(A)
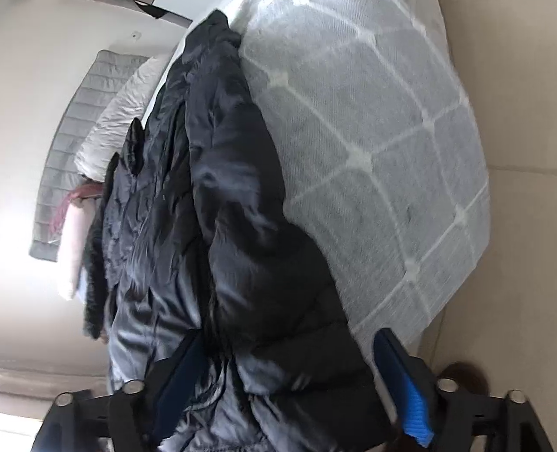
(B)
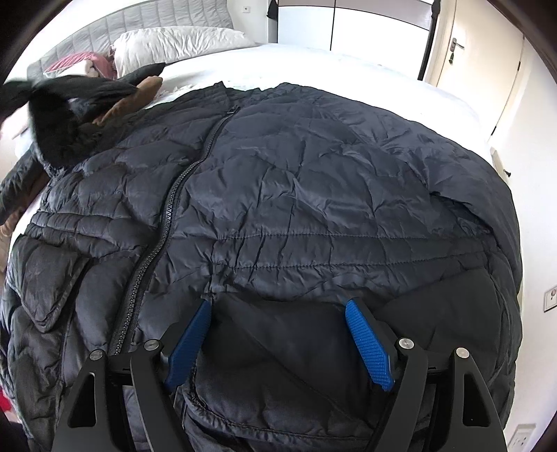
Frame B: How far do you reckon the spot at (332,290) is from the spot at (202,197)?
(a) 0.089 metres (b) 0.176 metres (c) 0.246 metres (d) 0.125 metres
d
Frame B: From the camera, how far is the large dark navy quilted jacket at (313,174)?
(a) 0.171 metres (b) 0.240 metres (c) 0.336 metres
a
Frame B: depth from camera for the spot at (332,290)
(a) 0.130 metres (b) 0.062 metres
a
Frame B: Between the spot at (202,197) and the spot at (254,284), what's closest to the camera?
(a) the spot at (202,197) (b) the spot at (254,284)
b
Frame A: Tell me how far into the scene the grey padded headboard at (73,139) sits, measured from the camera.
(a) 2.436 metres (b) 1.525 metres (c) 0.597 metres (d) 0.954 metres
b
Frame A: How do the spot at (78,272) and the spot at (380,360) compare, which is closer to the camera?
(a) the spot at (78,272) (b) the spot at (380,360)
b
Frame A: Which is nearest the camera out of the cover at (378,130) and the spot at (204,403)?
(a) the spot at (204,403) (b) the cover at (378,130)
a
